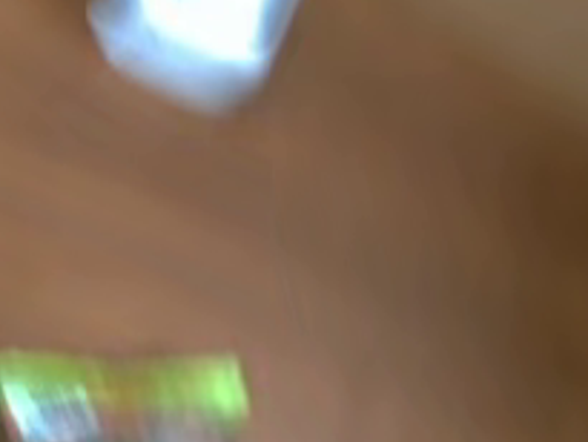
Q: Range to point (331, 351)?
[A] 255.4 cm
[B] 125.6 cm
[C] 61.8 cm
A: C
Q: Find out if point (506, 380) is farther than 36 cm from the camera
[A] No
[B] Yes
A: B
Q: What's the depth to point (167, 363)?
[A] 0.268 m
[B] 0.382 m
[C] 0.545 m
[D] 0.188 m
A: C
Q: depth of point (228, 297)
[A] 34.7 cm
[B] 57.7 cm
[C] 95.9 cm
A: B
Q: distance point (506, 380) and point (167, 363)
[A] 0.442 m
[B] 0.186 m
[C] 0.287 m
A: C
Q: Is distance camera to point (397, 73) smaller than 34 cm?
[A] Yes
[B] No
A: B
